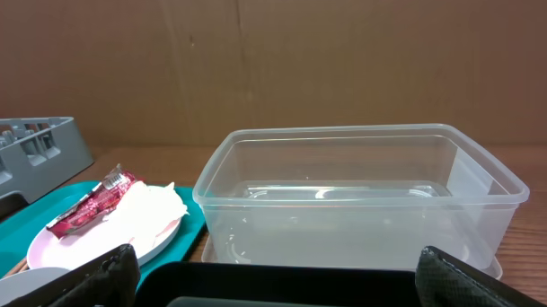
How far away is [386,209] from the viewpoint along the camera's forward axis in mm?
261

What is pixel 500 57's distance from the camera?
1.637 ft

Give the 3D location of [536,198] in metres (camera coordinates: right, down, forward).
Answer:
(0.370, 0.064, 0.402)

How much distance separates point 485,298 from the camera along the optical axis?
64 mm

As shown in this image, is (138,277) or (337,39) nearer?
(138,277)

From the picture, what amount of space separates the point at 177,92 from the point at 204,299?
45.6cm

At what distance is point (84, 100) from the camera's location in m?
0.68

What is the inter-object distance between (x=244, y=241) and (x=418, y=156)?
11.01 inches

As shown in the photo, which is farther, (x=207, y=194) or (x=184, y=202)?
(x=184, y=202)

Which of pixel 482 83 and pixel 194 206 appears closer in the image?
pixel 194 206

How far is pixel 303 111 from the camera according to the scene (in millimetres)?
603

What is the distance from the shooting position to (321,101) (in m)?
0.59

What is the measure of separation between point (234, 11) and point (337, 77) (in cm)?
22.7

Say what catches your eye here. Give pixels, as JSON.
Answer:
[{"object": "clear tub", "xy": [359, 196]}]

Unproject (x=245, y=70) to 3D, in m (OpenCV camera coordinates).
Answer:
(-0.055, -0.166, 0.582)

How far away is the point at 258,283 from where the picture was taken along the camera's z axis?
28.1 centimetres

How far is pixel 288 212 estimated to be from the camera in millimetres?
273

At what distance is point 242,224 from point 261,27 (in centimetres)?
39.5
